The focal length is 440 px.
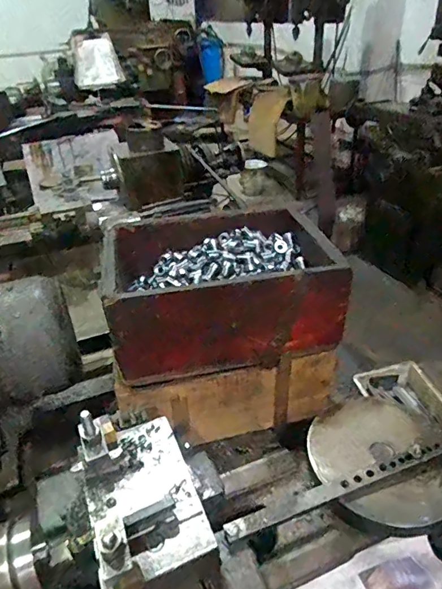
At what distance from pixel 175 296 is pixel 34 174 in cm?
242.3

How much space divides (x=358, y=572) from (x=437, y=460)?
17.4cm

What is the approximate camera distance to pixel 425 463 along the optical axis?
21.13 inches

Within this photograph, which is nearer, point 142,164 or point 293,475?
point 293,475

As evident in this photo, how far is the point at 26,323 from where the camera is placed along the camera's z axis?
63.7 cm

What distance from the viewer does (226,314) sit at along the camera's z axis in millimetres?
627

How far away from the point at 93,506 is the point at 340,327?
42.0cm

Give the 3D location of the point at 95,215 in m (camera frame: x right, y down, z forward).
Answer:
(-0.371, -0.235, 1.289)

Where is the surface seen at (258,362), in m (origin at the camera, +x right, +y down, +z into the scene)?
(0.058, 0.107, 0.682)

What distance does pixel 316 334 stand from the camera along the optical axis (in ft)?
2.198

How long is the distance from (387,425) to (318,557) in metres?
0.204

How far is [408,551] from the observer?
575 millimetres

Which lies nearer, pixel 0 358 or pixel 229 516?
pixel 229 516

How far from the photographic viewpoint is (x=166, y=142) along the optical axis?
53.00 inches

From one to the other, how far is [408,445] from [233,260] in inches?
14.65

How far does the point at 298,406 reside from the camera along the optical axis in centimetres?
75.5

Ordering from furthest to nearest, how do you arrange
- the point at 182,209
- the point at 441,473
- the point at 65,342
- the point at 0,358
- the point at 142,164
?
the point at 142,164
the point at 182,209
the point at 65,342
the point at 0,358
the point at 441,473

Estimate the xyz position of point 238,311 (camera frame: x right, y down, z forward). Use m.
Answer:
(0.026, 0.024, 0.626)

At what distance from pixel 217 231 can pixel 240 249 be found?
3.60 inches

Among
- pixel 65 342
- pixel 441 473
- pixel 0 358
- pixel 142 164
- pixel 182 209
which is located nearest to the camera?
pixel 441 473

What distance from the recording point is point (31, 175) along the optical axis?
2648 millimetres

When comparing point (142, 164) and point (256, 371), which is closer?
point (256, 371)

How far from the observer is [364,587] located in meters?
0.537
